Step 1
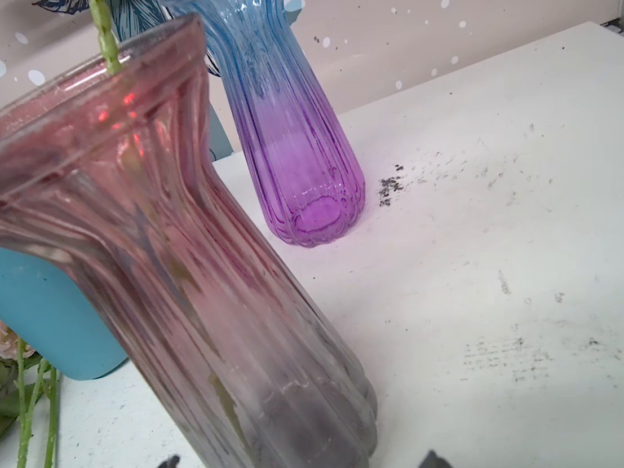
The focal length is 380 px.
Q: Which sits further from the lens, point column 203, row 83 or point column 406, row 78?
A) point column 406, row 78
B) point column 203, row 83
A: A)
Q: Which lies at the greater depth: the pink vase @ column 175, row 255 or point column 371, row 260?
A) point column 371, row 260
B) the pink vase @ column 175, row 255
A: A)
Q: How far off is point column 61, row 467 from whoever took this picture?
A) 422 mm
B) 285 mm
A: B)
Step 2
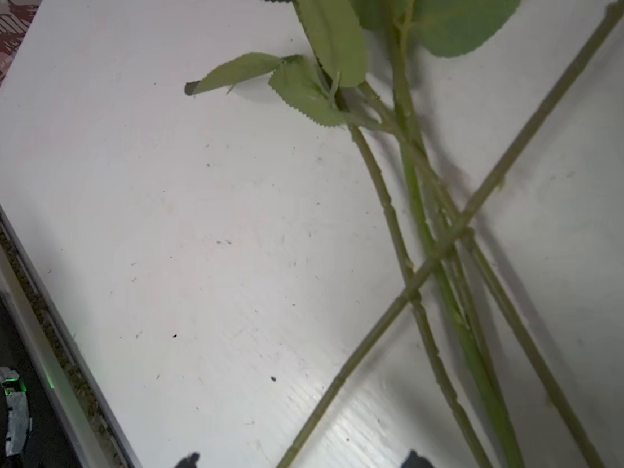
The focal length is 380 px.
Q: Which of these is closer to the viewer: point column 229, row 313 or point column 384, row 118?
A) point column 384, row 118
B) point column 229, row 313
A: A)
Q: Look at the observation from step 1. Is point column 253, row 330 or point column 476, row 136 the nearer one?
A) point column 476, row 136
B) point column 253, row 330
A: B)
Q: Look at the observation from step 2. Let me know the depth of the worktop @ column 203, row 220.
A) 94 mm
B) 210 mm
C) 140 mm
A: B)
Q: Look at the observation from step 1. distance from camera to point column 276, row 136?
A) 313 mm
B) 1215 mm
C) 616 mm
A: A)
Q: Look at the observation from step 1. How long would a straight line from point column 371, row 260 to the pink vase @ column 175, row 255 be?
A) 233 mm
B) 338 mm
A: A)
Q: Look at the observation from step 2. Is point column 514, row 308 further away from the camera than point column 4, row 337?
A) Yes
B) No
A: B)
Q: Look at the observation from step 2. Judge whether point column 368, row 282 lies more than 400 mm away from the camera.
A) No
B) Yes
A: A)
